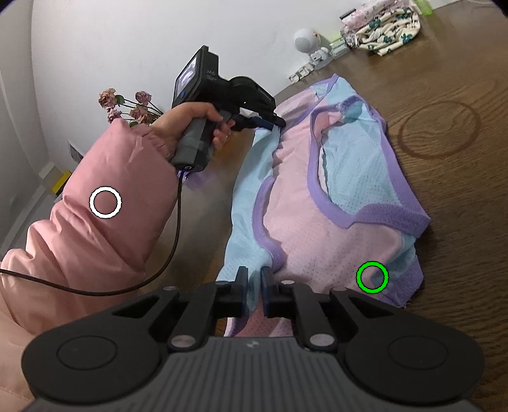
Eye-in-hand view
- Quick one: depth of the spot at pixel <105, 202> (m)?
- 0.221 m
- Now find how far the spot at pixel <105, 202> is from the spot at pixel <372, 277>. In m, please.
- 0.255 m
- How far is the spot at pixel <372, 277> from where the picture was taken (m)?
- 0.105 m
